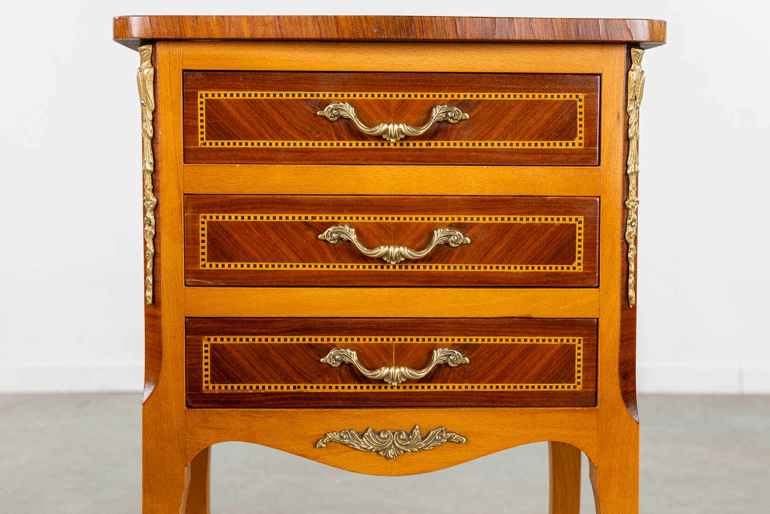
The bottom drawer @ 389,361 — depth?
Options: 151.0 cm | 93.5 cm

93.5 cm

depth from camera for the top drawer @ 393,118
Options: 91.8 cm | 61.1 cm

91.8 cm

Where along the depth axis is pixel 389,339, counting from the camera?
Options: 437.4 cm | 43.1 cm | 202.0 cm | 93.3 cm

93.3 cm

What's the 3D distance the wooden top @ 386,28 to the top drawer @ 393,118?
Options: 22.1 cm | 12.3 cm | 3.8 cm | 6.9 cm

6.9 cm

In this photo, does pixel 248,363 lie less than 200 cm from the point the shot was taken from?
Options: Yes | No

Yes

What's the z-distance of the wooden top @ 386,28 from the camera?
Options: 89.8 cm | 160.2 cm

89.8 cm

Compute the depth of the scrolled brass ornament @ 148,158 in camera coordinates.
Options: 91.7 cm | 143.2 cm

91.7 cm

